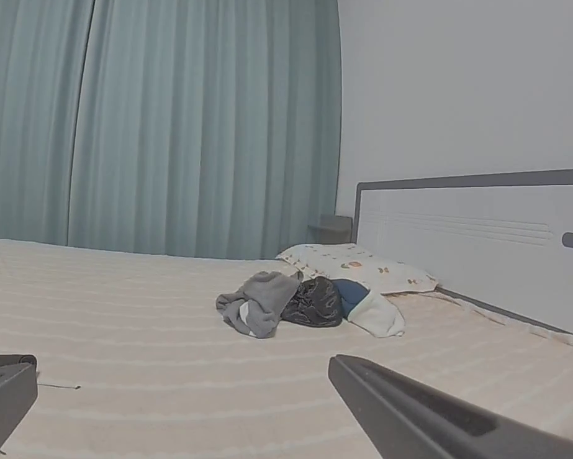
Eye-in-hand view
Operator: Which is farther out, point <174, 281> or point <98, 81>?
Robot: Point <98, 81> is deeper.
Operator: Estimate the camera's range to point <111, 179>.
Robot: 165.5 cm.
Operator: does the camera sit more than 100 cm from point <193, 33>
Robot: Yes
